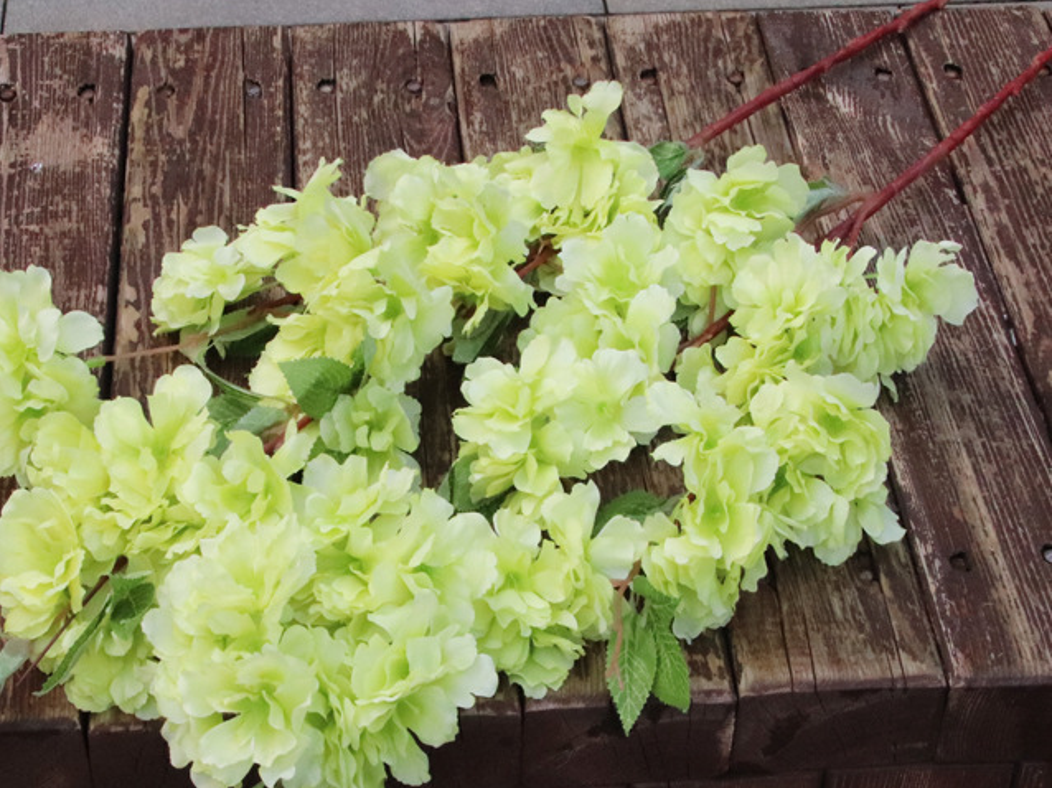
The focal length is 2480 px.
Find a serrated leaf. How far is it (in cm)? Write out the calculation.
Pixel: (634, 670)
Edges: (627, 732), (638, 614)
Apparent size = √((638 − 627)² + (732 − 614)²) = 119 px
True size ≈ 6.3 cm
Depth = focal length × true size / apparent size = 2480 × 6.3 / 119 = 131.3 cm
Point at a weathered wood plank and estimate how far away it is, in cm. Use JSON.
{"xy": [0, 225], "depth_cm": 162.0}
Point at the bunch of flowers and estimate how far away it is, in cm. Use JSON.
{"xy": [332, 497], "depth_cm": 130.0}
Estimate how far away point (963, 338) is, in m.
1.53
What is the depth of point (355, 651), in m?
1.26
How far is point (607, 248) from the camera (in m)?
1.41
